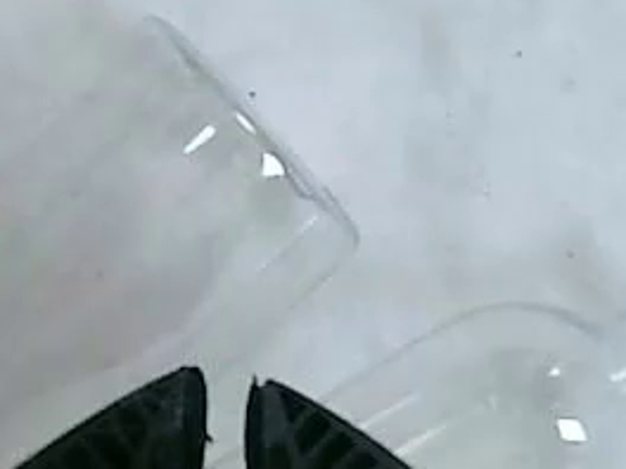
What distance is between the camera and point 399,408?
0.171 m

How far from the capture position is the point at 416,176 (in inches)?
6.85

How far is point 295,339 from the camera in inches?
6.78

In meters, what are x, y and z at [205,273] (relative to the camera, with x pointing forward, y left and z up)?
(0.173, 0.018, -0.006)

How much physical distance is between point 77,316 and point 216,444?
0.102 ft

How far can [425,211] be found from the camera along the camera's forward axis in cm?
17.4

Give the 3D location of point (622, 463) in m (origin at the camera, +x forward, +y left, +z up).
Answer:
(0.170, -0.049, -0.036)

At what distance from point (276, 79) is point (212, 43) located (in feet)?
0.040

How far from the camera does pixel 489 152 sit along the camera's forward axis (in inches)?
6.85

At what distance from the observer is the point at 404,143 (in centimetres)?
17.4

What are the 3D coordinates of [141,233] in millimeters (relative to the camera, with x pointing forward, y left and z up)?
(174, 28, 0)

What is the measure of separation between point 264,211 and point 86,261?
30 mm

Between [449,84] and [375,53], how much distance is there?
0.013m

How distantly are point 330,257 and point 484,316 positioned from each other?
0.027m

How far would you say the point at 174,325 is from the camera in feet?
0.566

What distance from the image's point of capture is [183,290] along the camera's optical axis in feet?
0.568

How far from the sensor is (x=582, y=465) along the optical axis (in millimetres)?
170
